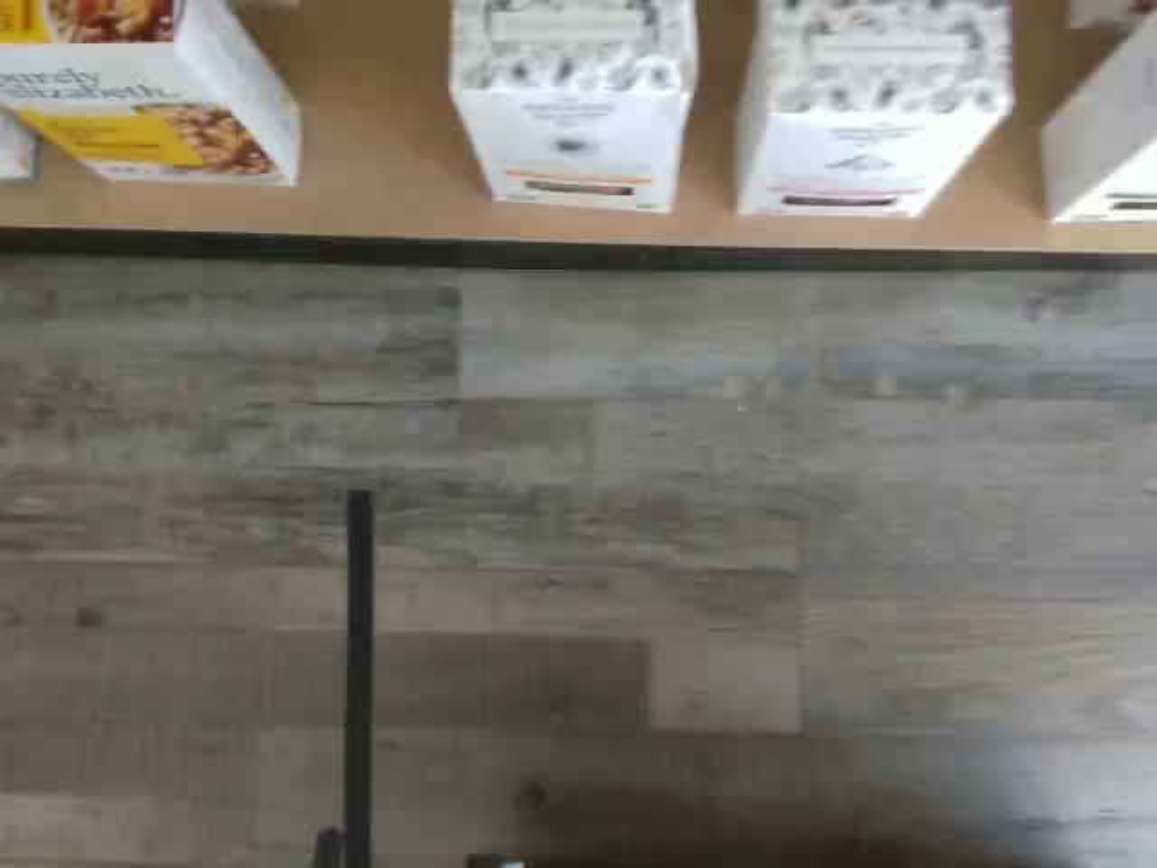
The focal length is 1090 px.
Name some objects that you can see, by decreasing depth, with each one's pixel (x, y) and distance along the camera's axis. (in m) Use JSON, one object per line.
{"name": "white yellow food box", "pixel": [18, 147], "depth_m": 0.721}
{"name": "white yellow food box", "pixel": [1100, 149], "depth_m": 0.641}
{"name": "white yellow food box", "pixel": [132, 89], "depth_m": 0.590}
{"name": "white yellow food box", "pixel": [588, 103], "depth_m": 0.568}
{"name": "white yellow food box", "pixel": [863, 107], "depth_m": 0.552}

